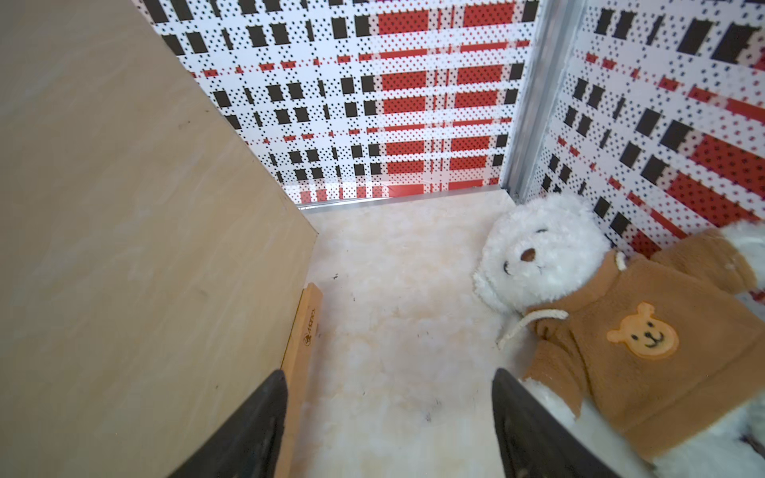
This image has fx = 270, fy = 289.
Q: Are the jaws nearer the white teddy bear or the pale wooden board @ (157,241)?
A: the pale wooden board
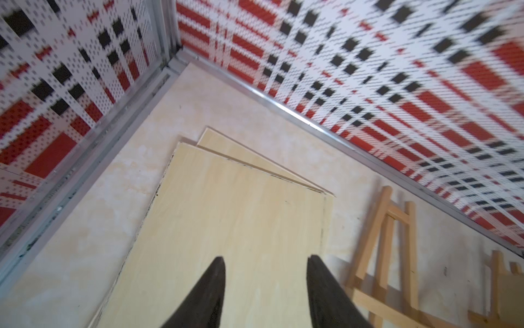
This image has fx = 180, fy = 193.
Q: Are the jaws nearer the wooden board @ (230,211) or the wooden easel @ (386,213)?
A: the wooden board
